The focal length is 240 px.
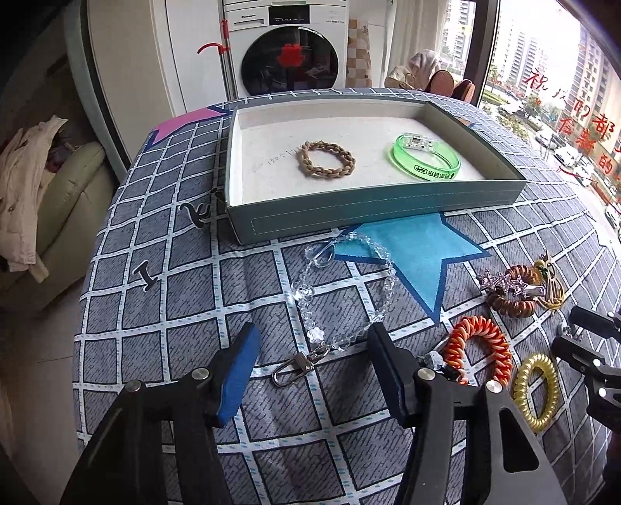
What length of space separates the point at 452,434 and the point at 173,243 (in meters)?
0.20

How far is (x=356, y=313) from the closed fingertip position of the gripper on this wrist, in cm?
2.6

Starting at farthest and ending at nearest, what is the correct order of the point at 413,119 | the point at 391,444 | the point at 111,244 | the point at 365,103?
the point at 413,119
the point at 365,103
the point at 111,244
the point at 391,444

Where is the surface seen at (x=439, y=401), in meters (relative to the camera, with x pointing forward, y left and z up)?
(0.059, -0.040, -0.043)

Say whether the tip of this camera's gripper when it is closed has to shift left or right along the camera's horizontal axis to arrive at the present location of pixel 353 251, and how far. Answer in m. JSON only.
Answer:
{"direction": "right", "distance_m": 0.027}

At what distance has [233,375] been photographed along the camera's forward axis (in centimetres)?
7.9

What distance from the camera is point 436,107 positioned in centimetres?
27.0

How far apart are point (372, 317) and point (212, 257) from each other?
112 millimetres

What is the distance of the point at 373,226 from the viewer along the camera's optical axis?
170 mm

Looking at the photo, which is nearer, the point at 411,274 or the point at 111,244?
the point at 411,274

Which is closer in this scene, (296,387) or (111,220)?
(296,387)

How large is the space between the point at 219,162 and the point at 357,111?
204mm

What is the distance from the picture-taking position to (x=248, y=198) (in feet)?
0.61

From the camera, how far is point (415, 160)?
19.5 centimetres

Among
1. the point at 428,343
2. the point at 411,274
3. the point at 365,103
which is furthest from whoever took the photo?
the point at 365,103

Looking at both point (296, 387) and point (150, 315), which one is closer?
point (296, 387)

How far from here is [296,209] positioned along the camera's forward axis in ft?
0.47

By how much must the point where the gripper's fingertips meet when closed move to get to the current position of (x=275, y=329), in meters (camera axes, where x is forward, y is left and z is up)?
(-0.003, 0.021, 0.000)

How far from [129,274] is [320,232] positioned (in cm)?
15.8

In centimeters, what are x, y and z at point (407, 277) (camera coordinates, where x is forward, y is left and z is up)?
(14.7, -6.1, -0.7)

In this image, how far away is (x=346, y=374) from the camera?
11.4 cm

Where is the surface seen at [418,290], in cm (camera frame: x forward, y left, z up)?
(14.1, -6.7, -1.6)

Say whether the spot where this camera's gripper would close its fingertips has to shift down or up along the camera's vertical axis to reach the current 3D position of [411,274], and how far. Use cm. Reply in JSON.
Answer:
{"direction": "up", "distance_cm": 2.9}

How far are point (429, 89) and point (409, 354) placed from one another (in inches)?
40.58

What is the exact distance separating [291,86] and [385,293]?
4.147 ft

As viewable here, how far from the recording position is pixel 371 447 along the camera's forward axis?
92mm

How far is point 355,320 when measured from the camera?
0.13m
